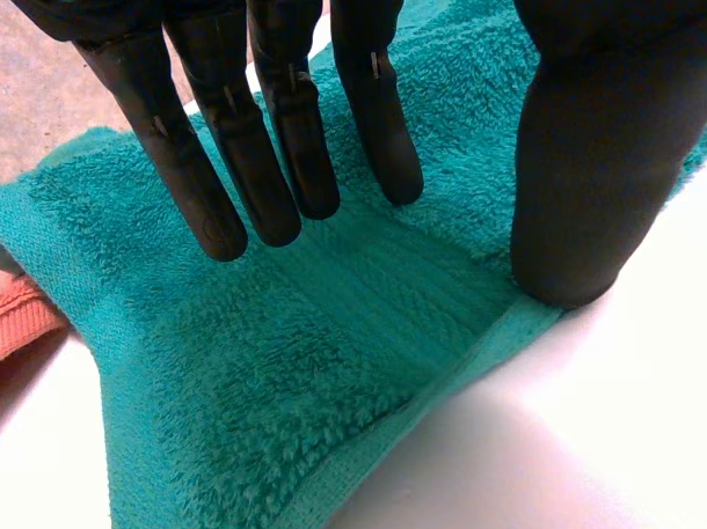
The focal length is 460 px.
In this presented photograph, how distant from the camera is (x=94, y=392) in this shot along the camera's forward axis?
0.149 m

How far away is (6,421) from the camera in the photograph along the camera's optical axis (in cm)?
15.0

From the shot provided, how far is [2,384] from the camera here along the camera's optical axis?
164 mm

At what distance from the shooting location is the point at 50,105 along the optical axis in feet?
1.599

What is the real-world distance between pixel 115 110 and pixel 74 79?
4.8 cm

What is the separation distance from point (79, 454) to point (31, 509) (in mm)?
16

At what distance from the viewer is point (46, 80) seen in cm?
48.2

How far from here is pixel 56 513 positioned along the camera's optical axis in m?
0.119

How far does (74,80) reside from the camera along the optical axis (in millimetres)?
498

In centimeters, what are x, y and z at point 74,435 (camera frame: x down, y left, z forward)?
(5.2, 8.5, 13.7)

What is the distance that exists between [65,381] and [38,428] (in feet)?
0.060

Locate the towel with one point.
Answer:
(272, 382)

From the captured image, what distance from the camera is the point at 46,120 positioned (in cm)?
48.8

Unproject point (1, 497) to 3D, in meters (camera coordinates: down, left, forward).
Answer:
(0.066, 0.100, 0.128)

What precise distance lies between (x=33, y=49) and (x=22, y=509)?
1.678 feet
